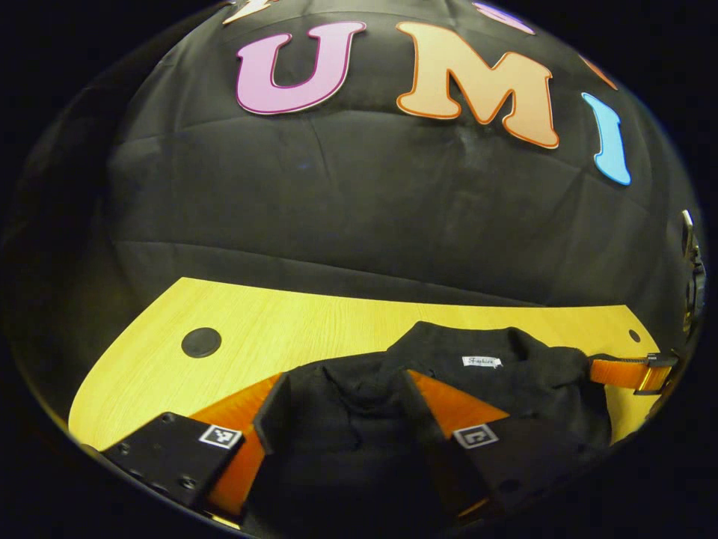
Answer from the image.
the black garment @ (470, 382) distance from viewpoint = 7.9 inches.
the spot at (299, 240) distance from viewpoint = 17.1 inches.
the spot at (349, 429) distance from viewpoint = 5.8 inches.
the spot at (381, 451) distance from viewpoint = 5.0 inches.
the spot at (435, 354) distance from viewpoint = 9.1 inches.
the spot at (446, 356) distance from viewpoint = 9.1 inches.
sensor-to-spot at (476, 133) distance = 12.1 inches.
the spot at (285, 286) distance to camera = 18.8 inches.
